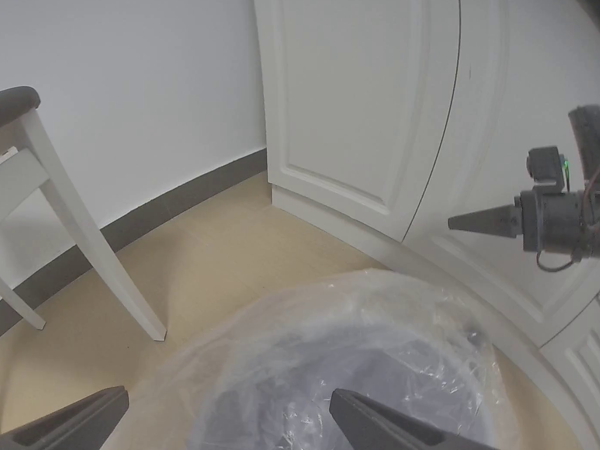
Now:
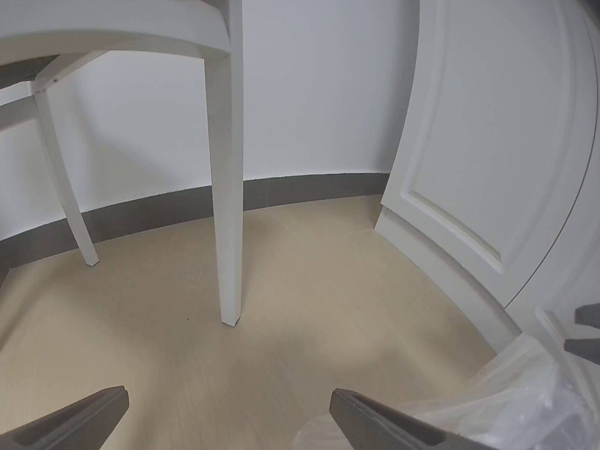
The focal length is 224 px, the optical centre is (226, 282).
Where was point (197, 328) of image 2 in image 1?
[137, 352]
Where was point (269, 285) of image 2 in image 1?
[185, 294]
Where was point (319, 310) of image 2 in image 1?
[230, 301]
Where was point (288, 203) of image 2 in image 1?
[190, 207]
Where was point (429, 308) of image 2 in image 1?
[332, 263]
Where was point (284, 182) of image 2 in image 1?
[178, 191]
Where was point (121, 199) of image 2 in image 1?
[42, 263]
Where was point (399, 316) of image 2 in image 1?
[302, 281]
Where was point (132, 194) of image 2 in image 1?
[50, 255]
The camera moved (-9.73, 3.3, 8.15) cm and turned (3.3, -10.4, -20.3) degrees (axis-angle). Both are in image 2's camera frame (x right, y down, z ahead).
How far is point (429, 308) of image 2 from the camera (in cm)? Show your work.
Same point in image 1: (332, 263)
Lens distortion: too large to triangulate
Estimated depth ≈ 37.4 cm
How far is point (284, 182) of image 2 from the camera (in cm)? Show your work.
Same point in image 1: (178, 191)
Lens distortion: too large to triangulate
Estimated depth ≈ 62.2 cm
